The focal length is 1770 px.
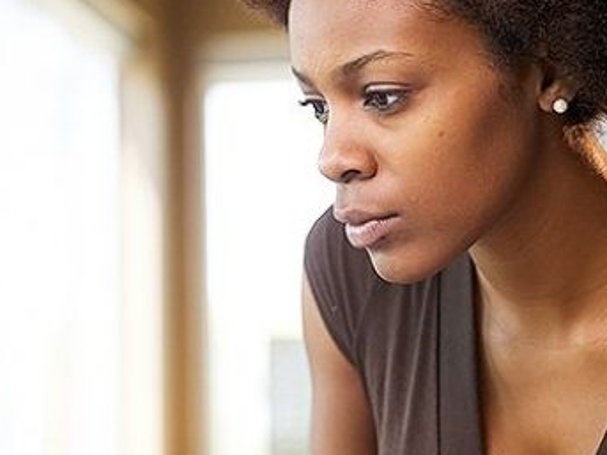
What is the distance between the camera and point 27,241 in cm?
707

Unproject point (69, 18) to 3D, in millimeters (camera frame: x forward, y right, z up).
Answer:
(7764, -1021, 912)

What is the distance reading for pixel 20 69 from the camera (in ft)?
23.3

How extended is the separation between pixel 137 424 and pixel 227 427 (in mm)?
628

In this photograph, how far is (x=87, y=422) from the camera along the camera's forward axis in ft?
26.0

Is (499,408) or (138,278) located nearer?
(499,408)

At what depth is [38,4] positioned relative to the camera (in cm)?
740

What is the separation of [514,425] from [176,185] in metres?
7.55

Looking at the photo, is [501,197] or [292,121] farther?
[292,121]

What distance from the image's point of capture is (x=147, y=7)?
871 centimetres

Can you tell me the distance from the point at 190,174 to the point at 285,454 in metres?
1.57

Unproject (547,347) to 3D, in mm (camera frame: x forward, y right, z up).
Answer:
(1730, 239, -118)

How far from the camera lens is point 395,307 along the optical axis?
6.04ft

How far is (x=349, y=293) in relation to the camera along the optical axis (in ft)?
6.16

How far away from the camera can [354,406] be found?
1887 millimetres

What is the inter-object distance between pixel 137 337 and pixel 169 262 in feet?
1.69

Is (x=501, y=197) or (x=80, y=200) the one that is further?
(x=80, y=200)

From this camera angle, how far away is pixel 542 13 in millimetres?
1567

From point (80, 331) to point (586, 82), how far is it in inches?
250

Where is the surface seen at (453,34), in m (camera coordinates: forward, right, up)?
(1.52, 0.13, 0.16)

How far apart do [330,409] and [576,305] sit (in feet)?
1.04
